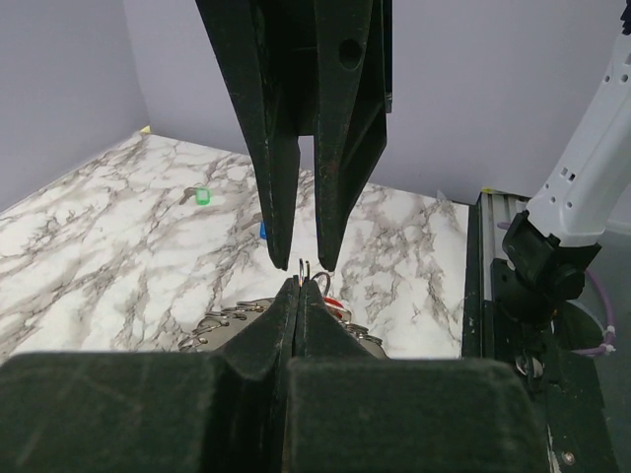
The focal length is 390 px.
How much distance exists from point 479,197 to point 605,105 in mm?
419

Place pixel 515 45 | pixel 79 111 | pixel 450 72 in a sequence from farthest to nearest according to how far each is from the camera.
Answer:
pixel 79 111 → pixel 450 72 → pixel 515 45

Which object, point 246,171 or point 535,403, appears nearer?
point 535,403

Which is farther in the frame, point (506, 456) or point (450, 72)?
point (450, 72)

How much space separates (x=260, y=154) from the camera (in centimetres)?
14.9

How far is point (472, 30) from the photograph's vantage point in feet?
1.944

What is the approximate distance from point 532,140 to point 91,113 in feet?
2.668

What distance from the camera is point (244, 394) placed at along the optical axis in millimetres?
44

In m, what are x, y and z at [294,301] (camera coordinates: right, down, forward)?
(-0.007, 0.018, 0.119)

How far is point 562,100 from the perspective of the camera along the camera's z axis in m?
0.615

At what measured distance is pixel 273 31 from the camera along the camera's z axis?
0.490 feet

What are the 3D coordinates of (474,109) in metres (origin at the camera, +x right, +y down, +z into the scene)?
(0.270, -0.227, 0.662)

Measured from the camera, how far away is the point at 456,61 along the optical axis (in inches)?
24.63

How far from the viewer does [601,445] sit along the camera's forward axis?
383 mm

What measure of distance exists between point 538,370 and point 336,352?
45.7 centimetres

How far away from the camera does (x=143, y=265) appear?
1.754 feet

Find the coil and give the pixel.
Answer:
(304, 266)

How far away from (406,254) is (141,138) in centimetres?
61.8
